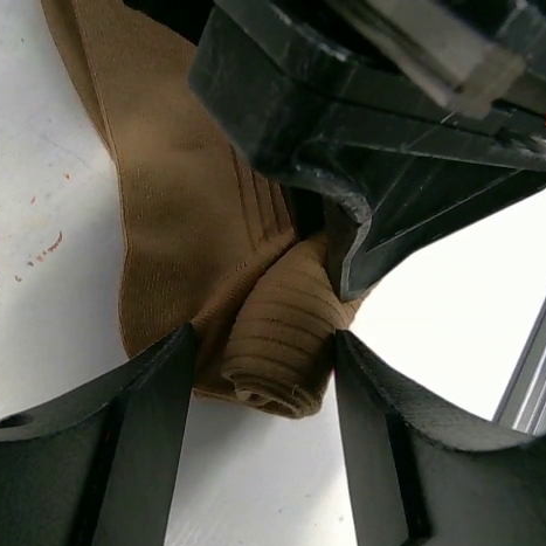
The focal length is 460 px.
In image pixel coordinates, with x growing rightward, does the long tan-brown sock at pixel <178, 211> have a smaller x value than the tight roll at pixel <277, 351>?
yes

With y measured upward from the image's bottom edge, which of the tight roll at pixel <277, 351> or the long tan-brown sock at pixel <178, 211> comes first when sorting by y descending?
the long tan-brown sock

To push the long tan-brown sock at pixel <178, 211> off the farther of the photo's left and right edges, which side of it do I poke, left or right?
left

If you rotated this photo by 180 degrees, would the long tan-brown sock at pixel <178, 211> be the higher of the two, compared with the tight roll at pixel <277, 351>?
no

